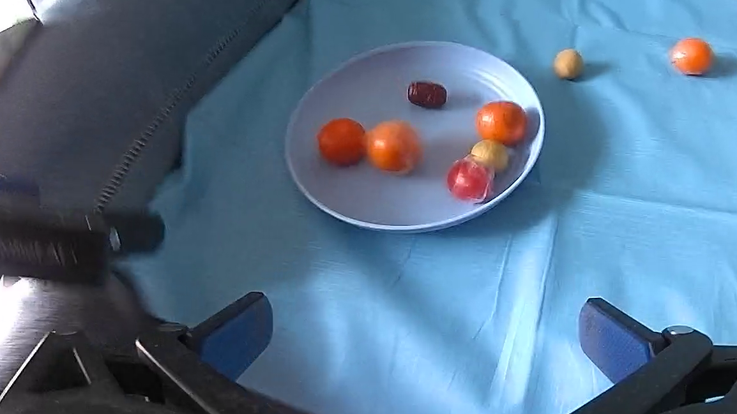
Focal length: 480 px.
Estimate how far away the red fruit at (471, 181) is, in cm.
33.7
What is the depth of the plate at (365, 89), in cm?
36.6
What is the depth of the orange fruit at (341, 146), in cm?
36.0
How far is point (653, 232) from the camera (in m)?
0.301
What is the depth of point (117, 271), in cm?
29.7
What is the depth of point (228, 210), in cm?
34.9
